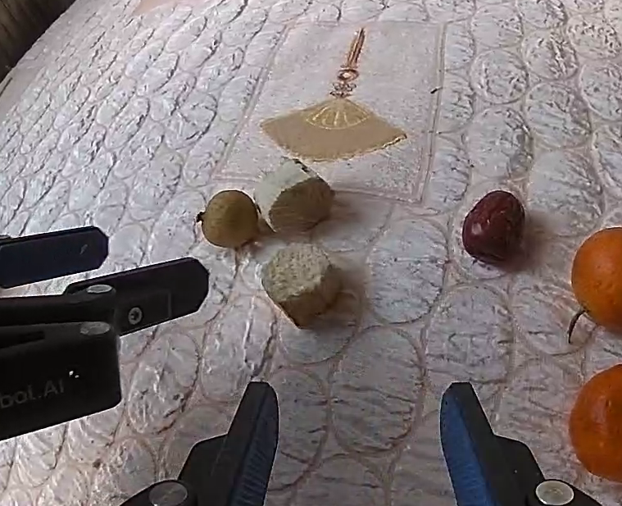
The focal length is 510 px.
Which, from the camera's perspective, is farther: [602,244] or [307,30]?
[307,30]

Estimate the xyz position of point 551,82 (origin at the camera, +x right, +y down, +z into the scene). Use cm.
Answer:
(11.7, -8.5, 21.9)

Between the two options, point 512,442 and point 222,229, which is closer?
point 512,442

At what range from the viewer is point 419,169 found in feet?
0.698

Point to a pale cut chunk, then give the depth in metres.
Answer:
[298, 194], 0.196 metres

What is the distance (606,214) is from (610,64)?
10.0cm

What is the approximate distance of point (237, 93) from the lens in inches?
11.19

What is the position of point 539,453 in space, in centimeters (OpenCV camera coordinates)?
(7.0, 6.2, 13.6)

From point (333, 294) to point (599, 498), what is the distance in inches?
4.58

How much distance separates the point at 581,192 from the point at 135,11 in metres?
0.421

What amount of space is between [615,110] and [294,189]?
15.3 cm

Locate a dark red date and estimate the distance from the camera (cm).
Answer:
[495, 225], 16.7 cm

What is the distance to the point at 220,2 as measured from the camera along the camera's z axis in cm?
36.5

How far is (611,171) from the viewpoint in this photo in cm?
18.1

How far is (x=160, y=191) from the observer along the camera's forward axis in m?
0.255

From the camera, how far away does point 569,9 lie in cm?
24.5

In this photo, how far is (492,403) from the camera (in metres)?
0.150

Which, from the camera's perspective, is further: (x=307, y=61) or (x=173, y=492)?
(x=307, y=61)

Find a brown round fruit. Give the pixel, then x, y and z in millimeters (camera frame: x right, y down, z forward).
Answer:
[233, 219], at (-32, -14, 206)

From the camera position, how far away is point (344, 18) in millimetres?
297
